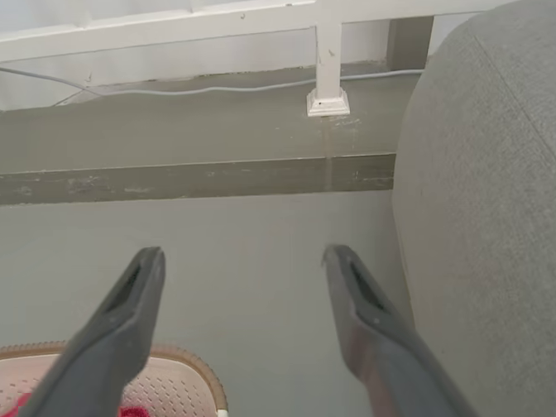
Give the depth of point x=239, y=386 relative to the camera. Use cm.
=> Close to 45.3 centimetres.
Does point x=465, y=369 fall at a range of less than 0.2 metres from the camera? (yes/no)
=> no
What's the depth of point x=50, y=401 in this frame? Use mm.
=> Estimated at 60 millimetres.
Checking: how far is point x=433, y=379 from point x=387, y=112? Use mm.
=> Close to 693 millimetres.
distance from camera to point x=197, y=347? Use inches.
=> Roughly 19.4 inches from the viewpoint.
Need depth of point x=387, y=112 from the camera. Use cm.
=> About 71.8 centimetres from the camera.
